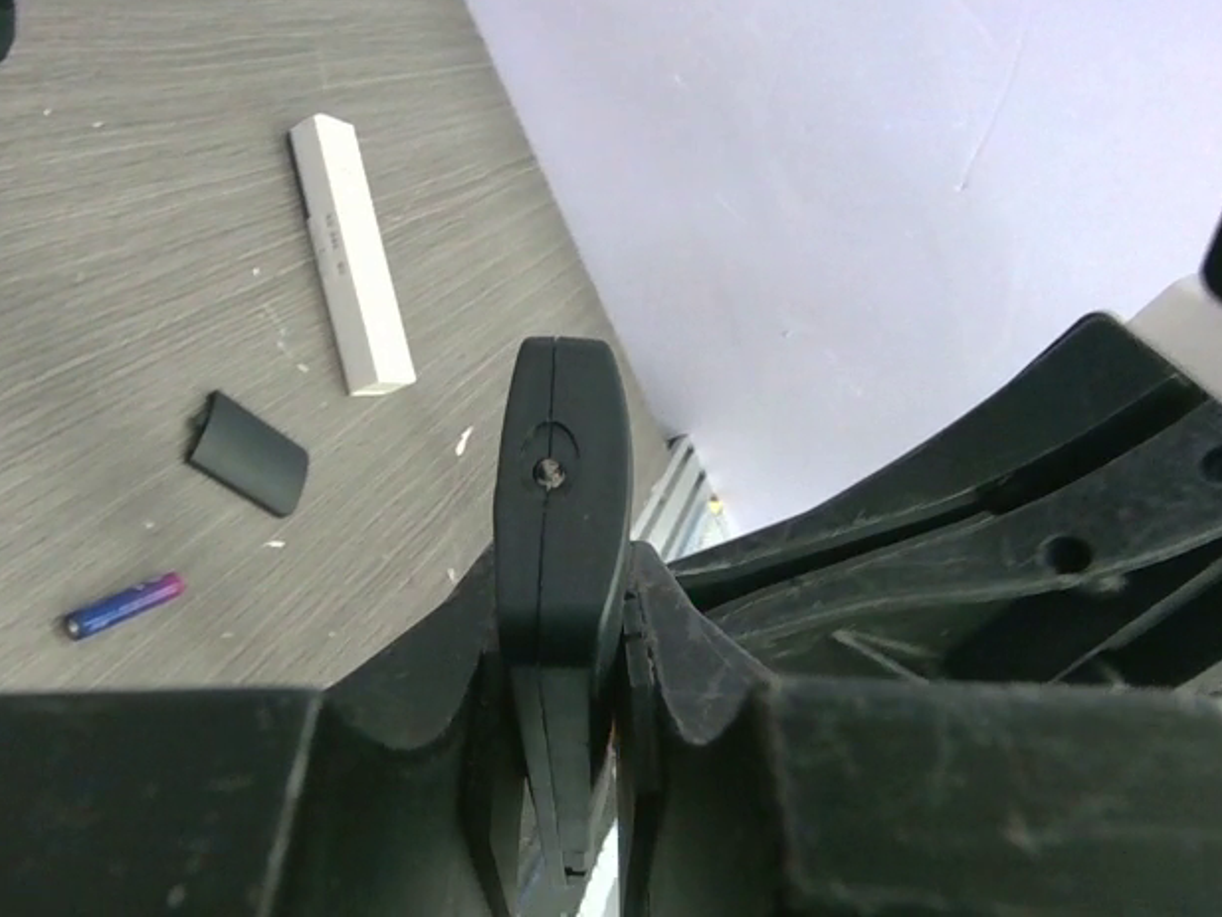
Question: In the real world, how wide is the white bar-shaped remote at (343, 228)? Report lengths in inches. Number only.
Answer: 1.4

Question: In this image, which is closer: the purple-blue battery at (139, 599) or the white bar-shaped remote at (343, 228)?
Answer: purple-blue battery

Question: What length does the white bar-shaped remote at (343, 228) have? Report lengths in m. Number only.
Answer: 0.155

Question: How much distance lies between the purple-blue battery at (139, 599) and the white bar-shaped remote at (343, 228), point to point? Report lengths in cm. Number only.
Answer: 22.4

